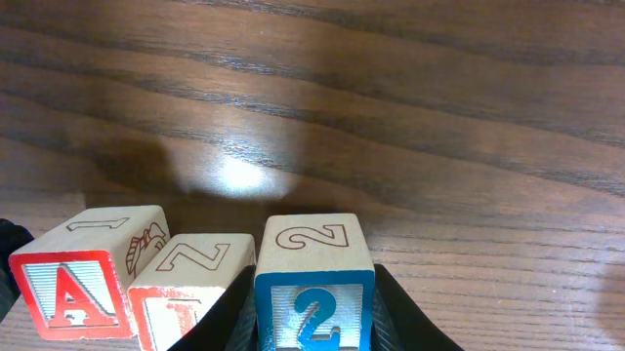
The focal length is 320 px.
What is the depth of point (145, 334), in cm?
9.2
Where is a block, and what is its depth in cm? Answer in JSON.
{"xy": [315, 273], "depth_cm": 7.7}
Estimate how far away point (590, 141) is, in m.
0.100
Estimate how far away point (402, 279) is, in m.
0.118
